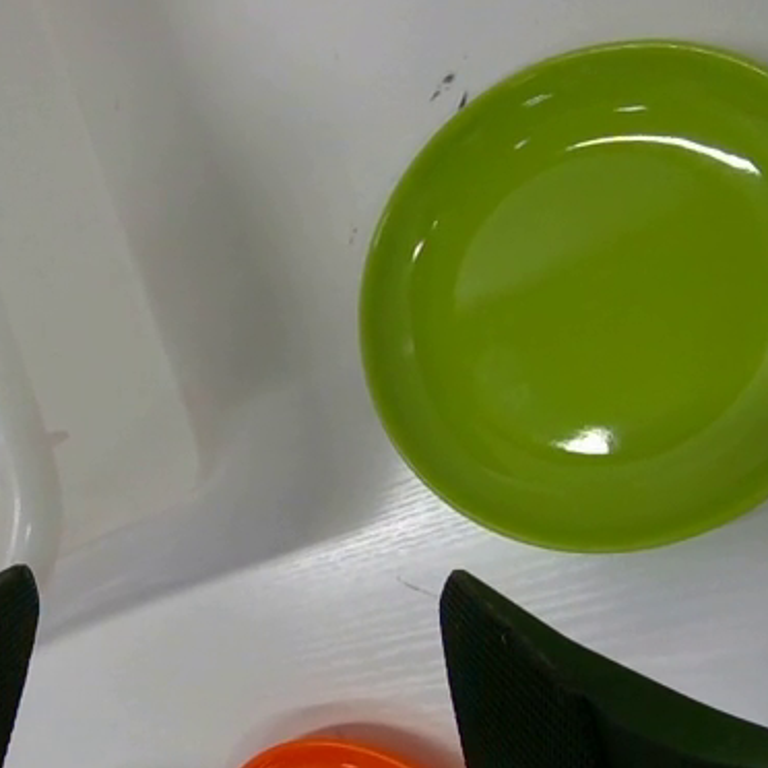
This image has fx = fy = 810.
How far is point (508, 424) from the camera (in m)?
0.271
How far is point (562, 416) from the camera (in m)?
0.261
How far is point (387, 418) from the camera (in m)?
0.285
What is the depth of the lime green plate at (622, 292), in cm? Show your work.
Actual span ≈ 14.9 cm
Edges: (626, 44), (626, 552)
Apparent span = 552 - 44 = 508 px
Distance from the camera = focal length × actual span / apparent span = 810 × 14.9 / 508 = 23.8 cm
